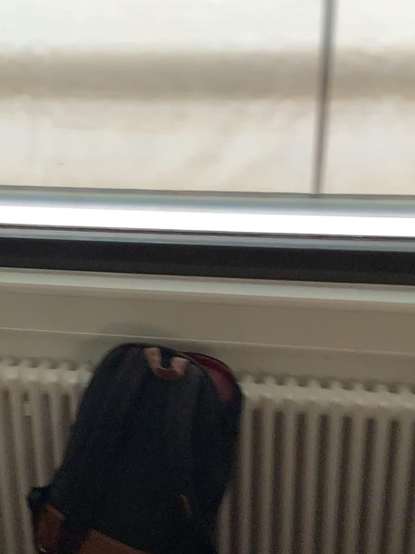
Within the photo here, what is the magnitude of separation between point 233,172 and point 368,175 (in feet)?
1.00

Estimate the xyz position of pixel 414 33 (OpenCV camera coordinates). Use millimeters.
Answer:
(419, -493, 1582)

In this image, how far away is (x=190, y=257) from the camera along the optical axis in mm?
1617

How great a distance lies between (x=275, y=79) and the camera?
167 centimetres

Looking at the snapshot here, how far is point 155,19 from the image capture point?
168 cm

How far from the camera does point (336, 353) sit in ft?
5.14

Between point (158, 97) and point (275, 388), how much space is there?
71 centimetres

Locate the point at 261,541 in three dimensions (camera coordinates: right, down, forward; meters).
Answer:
(0.13, 0.61, 1.73)

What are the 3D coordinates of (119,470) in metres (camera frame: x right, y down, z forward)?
(-0.16, 0.36, 1.38)

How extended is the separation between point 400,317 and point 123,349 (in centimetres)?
55

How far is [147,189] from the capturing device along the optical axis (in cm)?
180

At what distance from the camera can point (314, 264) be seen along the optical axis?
5.26 ft

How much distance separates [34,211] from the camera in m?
1.75

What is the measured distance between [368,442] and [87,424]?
60cm

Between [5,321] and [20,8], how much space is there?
710mm

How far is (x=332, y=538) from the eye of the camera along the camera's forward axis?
1681 millimetres

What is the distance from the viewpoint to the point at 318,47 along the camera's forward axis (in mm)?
1614

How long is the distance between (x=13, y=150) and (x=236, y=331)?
72cm
